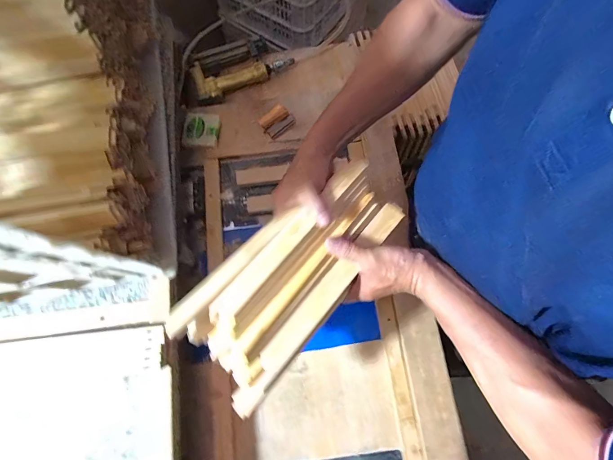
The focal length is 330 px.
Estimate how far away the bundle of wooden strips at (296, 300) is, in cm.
39.8
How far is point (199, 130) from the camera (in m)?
0.67
